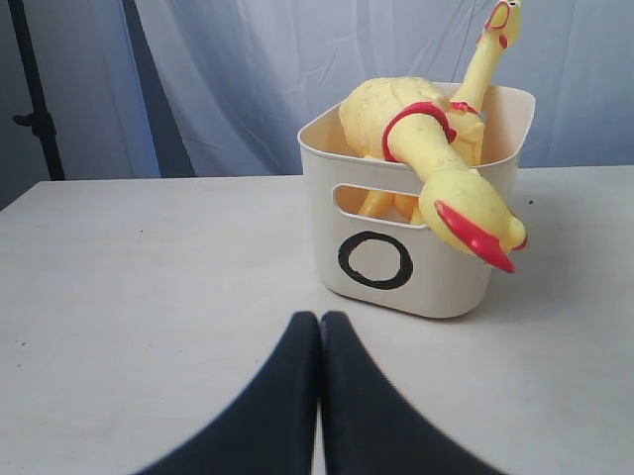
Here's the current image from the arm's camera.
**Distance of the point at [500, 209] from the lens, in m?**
0.231 m

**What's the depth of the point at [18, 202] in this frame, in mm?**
655 mm

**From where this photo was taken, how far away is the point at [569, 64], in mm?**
733 mm

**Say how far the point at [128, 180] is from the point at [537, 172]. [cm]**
57.5 cm

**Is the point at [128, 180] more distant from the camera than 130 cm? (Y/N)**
N

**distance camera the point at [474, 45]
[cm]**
73.9 cm

